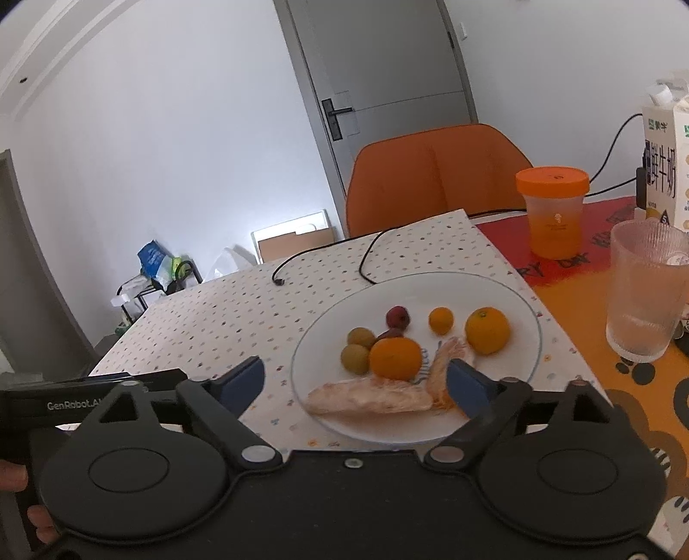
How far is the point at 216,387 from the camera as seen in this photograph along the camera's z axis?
98 millimetres

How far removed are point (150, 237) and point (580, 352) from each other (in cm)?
224.6

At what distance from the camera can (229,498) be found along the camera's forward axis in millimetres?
43

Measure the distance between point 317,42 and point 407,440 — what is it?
5.856ft

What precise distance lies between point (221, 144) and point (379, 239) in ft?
4.816

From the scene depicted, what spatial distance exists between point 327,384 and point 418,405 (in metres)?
0.068

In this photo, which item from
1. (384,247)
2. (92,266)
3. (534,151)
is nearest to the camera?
(384,247)

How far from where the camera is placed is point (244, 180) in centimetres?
167.4

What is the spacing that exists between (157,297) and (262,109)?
1344mm

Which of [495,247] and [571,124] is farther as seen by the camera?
[571,124]

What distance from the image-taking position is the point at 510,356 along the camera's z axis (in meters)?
0.223

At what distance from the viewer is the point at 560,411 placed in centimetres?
6.5

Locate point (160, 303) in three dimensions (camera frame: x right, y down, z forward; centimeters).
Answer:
(-42.6, 3.9, 61.5)

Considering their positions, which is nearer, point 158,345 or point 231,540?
point 231,540

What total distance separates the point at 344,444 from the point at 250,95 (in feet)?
5.800

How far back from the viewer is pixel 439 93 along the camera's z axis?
143.7cm

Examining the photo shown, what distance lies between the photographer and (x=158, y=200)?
5.581 ft

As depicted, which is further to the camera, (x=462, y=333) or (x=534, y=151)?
(x=534, y=151)

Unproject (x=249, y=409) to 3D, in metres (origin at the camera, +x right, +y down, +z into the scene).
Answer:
(-0.098, 0.116, 0.276)

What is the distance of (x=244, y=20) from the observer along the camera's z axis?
1228 mm

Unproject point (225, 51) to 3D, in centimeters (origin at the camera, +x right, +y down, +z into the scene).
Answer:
(-70.9, -129.2, 131.5)

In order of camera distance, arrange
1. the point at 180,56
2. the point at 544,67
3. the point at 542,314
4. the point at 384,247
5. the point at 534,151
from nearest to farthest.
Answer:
the point at 542,314
the point at 384,247
the point at 544,67
the point at 534,151
the point at 180,56

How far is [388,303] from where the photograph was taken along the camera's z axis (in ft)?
1.085
